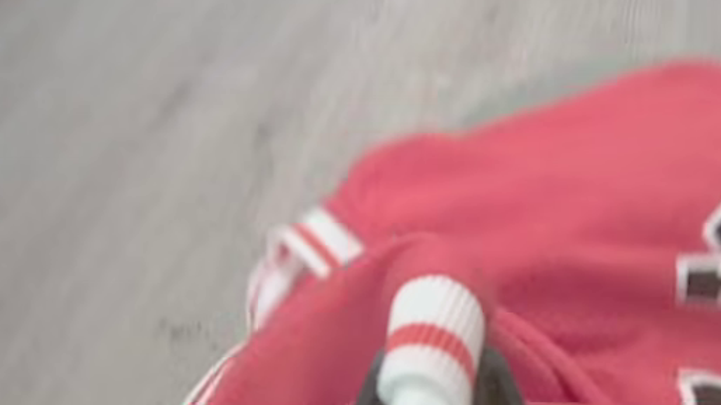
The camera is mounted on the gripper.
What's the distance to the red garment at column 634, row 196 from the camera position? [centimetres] Maybe 16.9cm.
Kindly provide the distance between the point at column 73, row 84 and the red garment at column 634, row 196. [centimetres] 109.7cm or so.
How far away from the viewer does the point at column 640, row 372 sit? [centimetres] Close to 13.9cm.
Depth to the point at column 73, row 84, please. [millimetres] Its depth is about 1129mm.
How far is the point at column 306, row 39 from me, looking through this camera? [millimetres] 1051mm or so.
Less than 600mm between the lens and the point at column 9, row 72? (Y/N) N
